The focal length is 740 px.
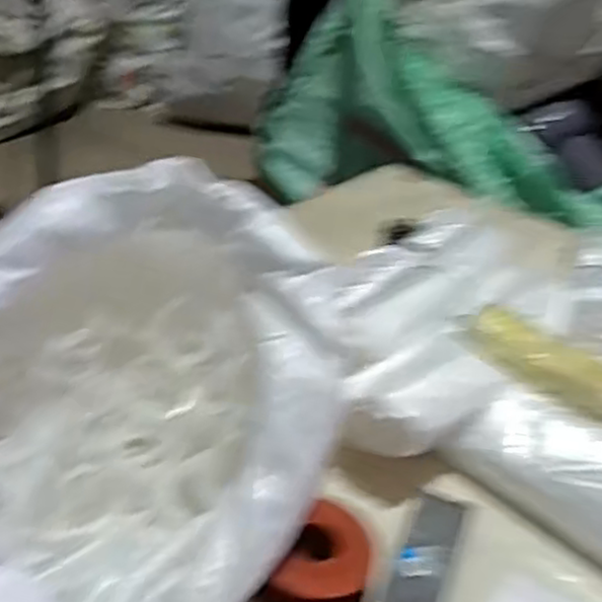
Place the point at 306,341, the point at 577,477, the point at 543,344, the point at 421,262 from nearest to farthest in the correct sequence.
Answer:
the point at 306,341
the point at 577,477
the point at 543,344
the point at 421,262

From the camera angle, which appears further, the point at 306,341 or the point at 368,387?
the point at 368,387

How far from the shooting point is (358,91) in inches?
59.30

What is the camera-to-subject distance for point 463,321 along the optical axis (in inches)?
31.74

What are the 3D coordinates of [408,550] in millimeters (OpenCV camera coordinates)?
(87, 204, 616)

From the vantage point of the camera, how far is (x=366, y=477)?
0.744 m

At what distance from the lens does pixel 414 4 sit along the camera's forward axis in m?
1.567

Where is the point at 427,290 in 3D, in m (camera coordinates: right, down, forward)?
(0.144, -0.012, 0.869)

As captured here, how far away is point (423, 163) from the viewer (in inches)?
56.78

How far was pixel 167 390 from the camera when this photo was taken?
655mm

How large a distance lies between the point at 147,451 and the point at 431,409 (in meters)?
0.258

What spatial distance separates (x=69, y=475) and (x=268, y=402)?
0.185 metres

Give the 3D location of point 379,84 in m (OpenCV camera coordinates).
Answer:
(0.154, -0.430, 1.484)

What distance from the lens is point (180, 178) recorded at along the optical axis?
0.609m

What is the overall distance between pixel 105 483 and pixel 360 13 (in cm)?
116.9

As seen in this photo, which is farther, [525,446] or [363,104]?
[363,104]

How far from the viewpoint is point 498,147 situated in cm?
144.2

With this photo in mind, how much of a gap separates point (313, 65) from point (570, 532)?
1171 millimetres

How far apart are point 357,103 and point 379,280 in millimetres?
698

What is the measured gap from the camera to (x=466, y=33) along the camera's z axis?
1.522 meters

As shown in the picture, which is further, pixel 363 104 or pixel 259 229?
pixel 363 104

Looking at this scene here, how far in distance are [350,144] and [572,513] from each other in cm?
103.6

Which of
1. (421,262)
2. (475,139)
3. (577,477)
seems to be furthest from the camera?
(475,139)
